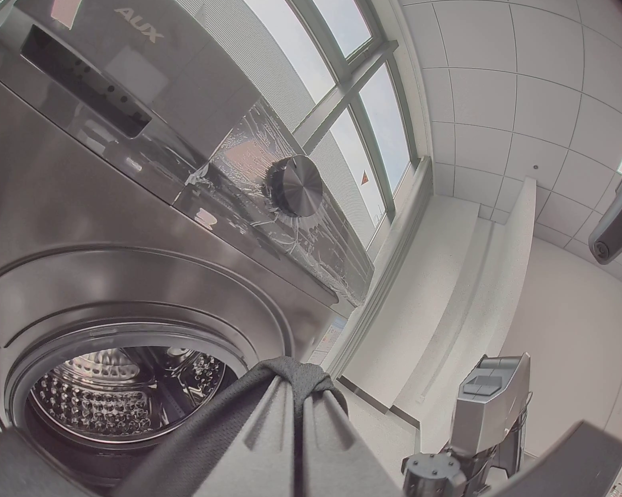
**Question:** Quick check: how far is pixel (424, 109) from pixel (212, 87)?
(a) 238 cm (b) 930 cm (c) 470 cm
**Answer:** (a)

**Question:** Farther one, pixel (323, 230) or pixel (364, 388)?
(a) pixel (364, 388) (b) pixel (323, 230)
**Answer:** (a)

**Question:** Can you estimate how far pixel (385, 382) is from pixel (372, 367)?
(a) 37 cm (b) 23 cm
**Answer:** (b)

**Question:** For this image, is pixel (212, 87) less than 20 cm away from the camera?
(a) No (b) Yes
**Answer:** (b)

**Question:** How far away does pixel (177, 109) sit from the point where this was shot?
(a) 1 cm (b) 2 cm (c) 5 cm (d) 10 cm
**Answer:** (d)

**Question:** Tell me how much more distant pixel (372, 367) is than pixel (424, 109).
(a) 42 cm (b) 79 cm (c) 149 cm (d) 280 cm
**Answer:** (a)

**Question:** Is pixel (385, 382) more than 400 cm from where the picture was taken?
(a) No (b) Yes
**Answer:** (a)

